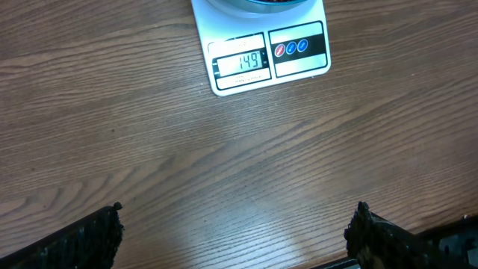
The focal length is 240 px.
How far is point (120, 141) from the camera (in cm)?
30.2
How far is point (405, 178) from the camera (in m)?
0.344
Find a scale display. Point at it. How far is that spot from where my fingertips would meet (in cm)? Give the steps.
Where the fingertips would meet: at (237, 220), depth ≈ 9.5 cm
Scale display: at (241, 63), depth ≈ 29.2 cm
Ahead = object depth - fingertip depth = 29.2 - 9.5 = 19.7 cm
Right of the fingertips ≈ 0.3 cm
Down from the fingertips ≈ -12.0 cm
Total distance = √(ahead² + right² + down²) = √(19.7² + 0.3² + (-12.0)²) = 23.1 cm
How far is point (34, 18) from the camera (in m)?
0.281
